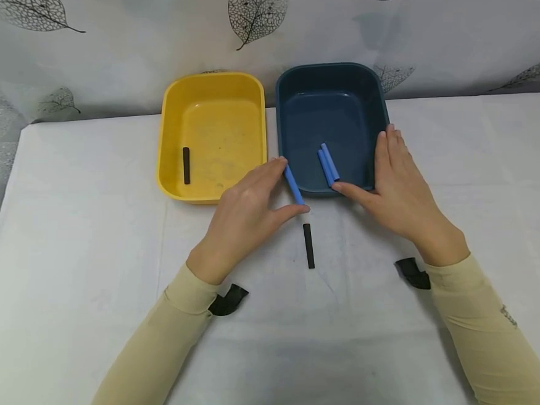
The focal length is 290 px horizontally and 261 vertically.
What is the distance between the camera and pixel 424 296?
0.414 metres

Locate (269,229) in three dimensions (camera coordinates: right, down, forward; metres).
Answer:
(0.000, 0.035, 0.348)

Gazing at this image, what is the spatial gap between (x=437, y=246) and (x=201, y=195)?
337 millimetres

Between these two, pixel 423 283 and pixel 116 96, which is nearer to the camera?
pixel 423 283

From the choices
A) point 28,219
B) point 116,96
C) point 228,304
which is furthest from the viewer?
point 116,96

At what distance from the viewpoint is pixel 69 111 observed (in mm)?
572

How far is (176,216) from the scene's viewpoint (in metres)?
0.477

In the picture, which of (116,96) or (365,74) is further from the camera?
(116,96)

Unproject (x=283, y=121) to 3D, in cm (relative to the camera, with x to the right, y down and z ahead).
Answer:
(2.3, -15.4, 49.4)

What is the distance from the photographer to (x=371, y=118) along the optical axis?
0.499 metres

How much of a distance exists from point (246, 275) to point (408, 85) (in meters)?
0.462

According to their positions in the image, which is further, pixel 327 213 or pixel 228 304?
pixel 327 213

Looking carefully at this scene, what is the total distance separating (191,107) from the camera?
0.505m

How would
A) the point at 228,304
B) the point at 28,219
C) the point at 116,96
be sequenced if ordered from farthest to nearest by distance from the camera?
the point at 116,96, the point at 28,219, the point at 228,304

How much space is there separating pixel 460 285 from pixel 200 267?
0.946 feet

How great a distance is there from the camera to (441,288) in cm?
34.4

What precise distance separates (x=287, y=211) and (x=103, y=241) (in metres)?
0.297

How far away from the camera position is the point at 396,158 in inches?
15.48

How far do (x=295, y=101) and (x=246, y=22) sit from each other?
154 mm

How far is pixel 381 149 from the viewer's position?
1.302 ft

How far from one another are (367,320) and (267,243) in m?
0.182

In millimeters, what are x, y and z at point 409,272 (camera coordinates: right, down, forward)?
(189, 105, 404)

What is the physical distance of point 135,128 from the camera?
1.885 feet
